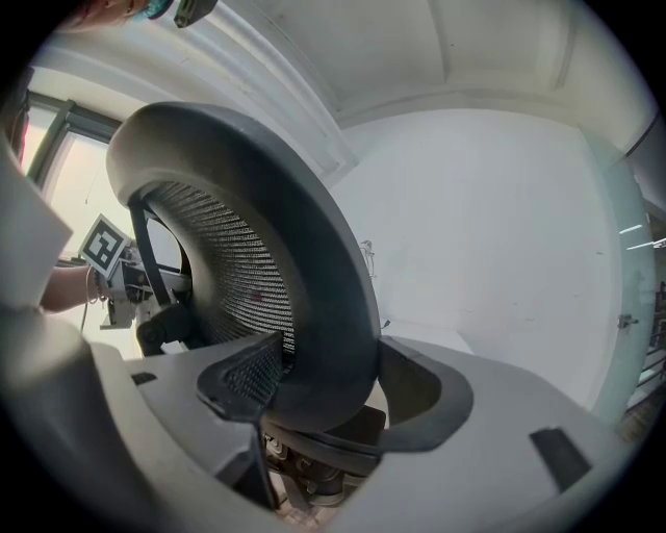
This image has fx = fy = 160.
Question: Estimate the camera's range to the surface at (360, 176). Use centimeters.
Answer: Along the camera's viewing axis, the surface at (360, 176) is 108.7 centimeters out.

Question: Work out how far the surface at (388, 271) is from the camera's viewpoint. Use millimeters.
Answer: Along the camera's viewing axis, the surface at (388, 271) is 901 millimeters out.

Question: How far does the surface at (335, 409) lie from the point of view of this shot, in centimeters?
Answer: The camera sees the surface at (335, 409) at a depth of 8.8 centimeters.

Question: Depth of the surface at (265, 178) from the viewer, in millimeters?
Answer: From where the picture was taken, the surface at (265, 178) is about 62 millimeters away.

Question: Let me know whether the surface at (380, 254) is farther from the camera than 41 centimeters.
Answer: Yes

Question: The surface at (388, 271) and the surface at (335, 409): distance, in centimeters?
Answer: Taking depth into account, the surface at (388, 271) and the surface at (335, 409) are 87.6 centimeters apart.

